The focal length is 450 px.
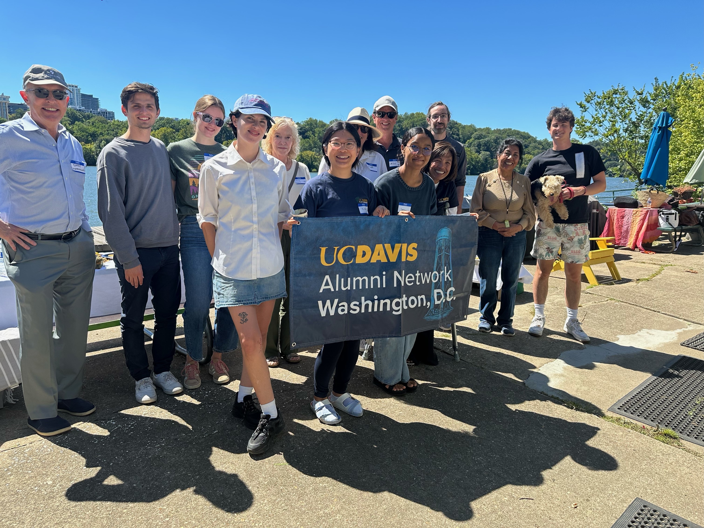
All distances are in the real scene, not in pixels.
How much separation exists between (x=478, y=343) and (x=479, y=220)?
4.33ft

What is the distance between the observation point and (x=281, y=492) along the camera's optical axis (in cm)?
242

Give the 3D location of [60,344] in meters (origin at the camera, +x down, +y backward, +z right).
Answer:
(0.59, -3.25, -2.12)

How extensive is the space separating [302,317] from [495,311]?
12.3 feet

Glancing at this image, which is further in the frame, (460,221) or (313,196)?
(460,221)

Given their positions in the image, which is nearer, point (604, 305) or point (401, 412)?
point (401, 412)

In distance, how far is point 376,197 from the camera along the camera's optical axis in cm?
344

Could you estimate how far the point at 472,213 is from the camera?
4430 millimetres

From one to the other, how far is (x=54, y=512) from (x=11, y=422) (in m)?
1.23

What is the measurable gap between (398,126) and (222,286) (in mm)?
4941

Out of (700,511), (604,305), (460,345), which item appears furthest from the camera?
(604,305)

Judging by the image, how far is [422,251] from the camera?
3.44 meters

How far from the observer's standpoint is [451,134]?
576 cm

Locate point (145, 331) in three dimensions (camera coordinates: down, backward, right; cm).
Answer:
(70, -462, -213)

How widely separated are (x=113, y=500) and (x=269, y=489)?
807 millimetres

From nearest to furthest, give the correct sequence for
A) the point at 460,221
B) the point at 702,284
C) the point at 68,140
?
the point at 68,140 → the point at 460,221 → the point at 702,284

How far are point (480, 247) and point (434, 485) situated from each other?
10.1 ft

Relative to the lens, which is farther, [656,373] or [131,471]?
[656,373]

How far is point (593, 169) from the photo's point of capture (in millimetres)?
4914

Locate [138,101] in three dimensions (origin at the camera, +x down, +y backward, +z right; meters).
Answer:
(-1.19, -3.28, -1.57)

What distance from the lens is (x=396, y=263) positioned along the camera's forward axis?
3.31 m

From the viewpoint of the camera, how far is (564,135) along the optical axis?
4.90 metres

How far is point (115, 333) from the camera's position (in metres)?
4.95
